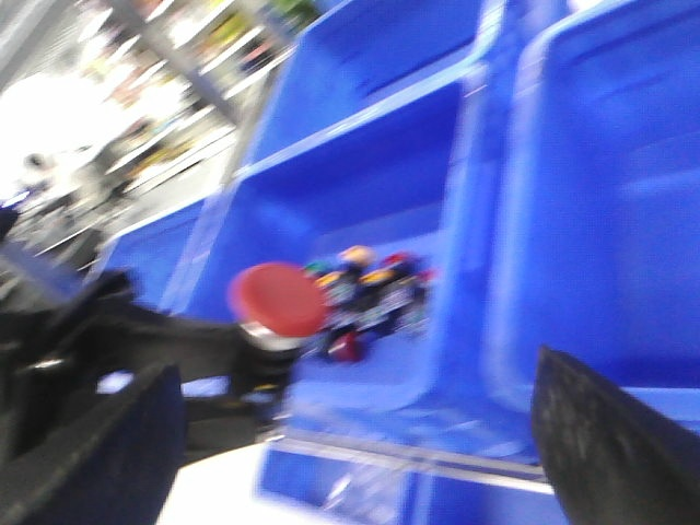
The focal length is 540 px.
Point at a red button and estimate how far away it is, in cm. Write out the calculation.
Location: (273, 294)
Opposite edges: (235, 279), (325, 316)
Apparent span = √((325 - 235)² + (316 - 279)²) = 97 px
Actual span ≈ 3.6 cm
Depth = focal length · actual span / apparent span = 540 · 3.6 / 97 = 20.0 cm
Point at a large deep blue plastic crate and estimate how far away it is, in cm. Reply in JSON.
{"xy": [596, 279], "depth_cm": 42.1}
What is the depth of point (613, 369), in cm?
41.3
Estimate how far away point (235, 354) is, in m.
0.219
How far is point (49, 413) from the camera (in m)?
0.219
